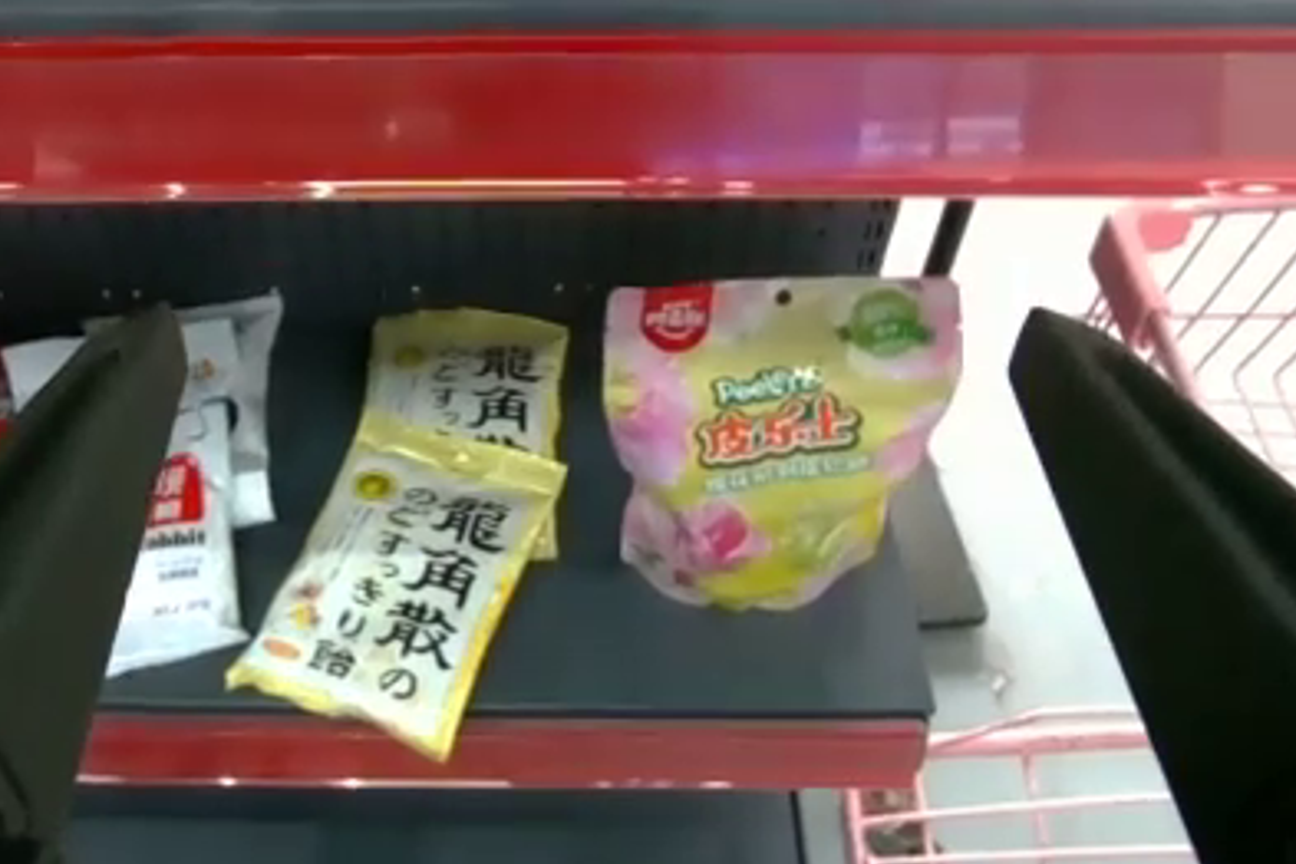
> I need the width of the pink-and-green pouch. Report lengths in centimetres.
15.8 cm
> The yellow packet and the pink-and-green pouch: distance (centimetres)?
22.6 cm
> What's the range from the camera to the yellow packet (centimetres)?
61.6 cm
